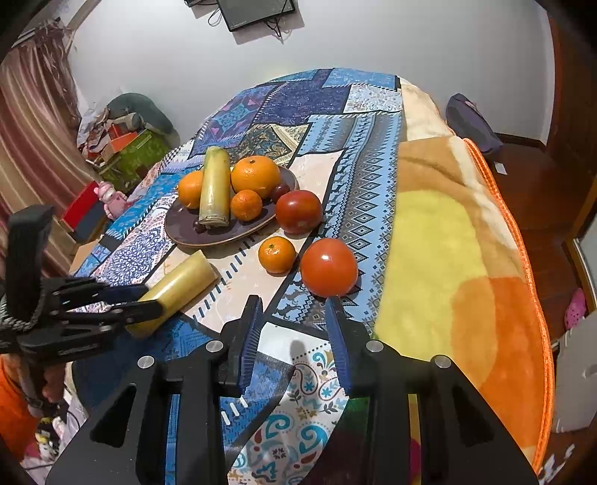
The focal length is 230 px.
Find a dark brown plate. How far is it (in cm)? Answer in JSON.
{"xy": [179, 221], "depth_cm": 30.5}
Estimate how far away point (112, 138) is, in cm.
111.1
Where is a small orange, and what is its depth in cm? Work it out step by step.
Location: (276, 253)
Edges: (258, 254), (296, 254)
Size in the image = 296 - 258 = 38 px
Real size ≈ 3.5 cm
Distance from the camera = focal length * real size / size in the image = 230 * 3.5 / 38 = 21.2 cm
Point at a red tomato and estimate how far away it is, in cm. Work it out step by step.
Location: (328, 263)
Edges: (300, 270), (356, 264)
Size in the image = sqrt((356 - 300)^2 + (270 - 264)^2) = 56 px
Real size ≈ 4.6 cm
Distance from the camera = focal length * real size / size in the image = 230 * 4.6 / 56 = 18.9 cm
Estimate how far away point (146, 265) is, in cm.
27.1
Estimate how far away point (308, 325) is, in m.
0.17
